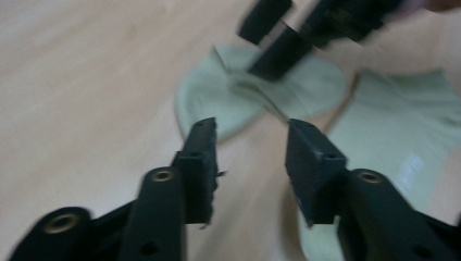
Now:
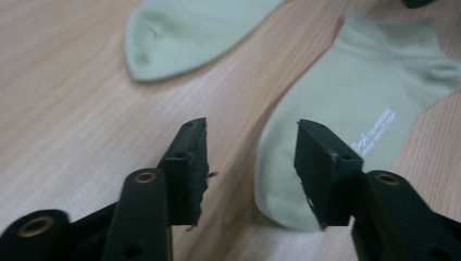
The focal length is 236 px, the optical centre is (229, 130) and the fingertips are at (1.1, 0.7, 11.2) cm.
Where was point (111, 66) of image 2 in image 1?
[165, 127]
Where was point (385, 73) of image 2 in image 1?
[404, 120]
